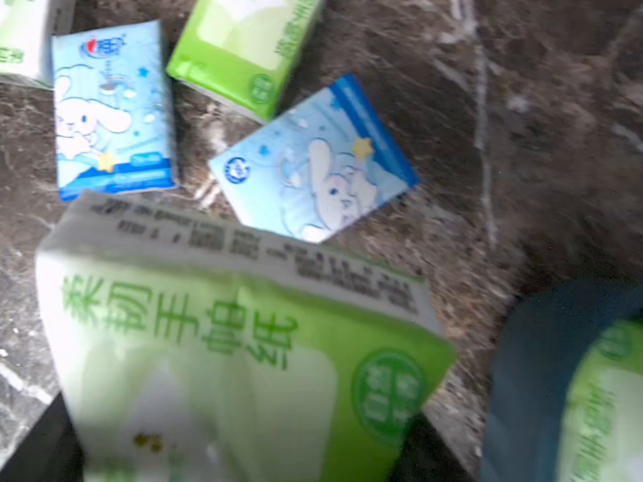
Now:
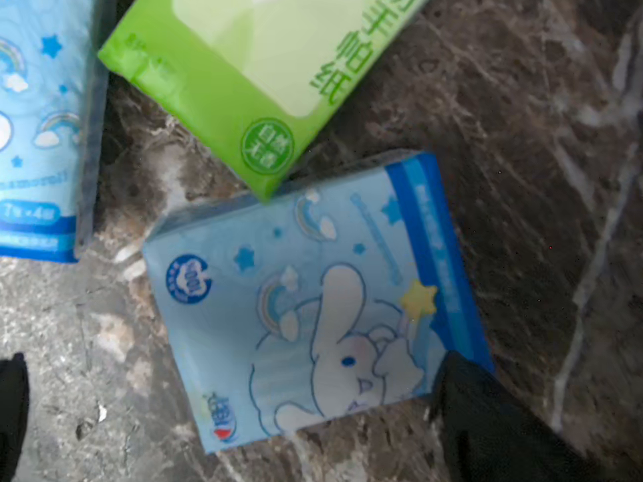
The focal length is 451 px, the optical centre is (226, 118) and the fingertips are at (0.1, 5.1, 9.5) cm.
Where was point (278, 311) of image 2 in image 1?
[288, 173]
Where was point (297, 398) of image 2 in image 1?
[311, 221]
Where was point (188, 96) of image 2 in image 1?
[215, 77]
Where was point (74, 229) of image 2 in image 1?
[170, 165]
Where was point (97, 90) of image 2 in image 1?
[168, 94]
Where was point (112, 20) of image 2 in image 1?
[169, 53]
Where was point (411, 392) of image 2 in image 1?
[375, 202]
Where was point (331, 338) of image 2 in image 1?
[320, 180]
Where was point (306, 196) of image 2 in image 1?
[289, 112]
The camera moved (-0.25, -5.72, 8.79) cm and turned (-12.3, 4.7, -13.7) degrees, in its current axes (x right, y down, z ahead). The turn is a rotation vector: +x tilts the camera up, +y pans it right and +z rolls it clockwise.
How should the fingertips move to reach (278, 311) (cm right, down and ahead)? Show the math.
In image 1: (288, 173)
Lens distortion: small
Corrected for the turn = (288, 173) rotated by (12.3, -4.7, 13.7) degrees = (248, 85)
Disparity in y = 85 - 311 = -226 px
Pixels from centre = 85 - 118 = -33 px
Depth = (focal length * move down - pixels from centre * move ahead) / disparity = (451 * (-5.72) - (-33) * 8.79) / (-226) = (-2579.72 - (-290.07)) / (-226) = -2289.65 / (-226) = 10.1 cm
Right of the camera ~ 1.2 cm
Down from the camera ~ 4.0 cm
From the fingertips = (right, down, depth) - fingertips = (1.2, 4.0, 10.1) - (0.1, 5.1, 9.5) = (1.1, -1.1, 0.6) cm
Between the fingers? maybe
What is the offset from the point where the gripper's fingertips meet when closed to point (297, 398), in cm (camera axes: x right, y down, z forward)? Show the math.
In image 1: (311, 221)
Lens distortion: small
Corrected for the turn = (311, 221) rotated by (12.3, -4.7, 13.7) degrees = (257, 135)
Disparity in y = 135 - 398 = -263 px
Pixels from centre = 135 - 118 = 17 px
Depth = (focal length * move down - pixels from centre * move ahead) / disparity = (451 * (-5.72) - 17 * 8.79) / (-263) = (-2579.72 - 149.43) / (-263) = -2729.15 / (-263) = 10.4 cm
Right of the camera ~ 1.7 cm
Down from the camera ~ 6.0 cm
From the fingertips = (right, down, depth) - fingertips = (1.7, 6.0, 10.4) - (0.1, 5.1, 9.5) = (1.6, 0.9, 0.9) cm
Between the fingers? maybe
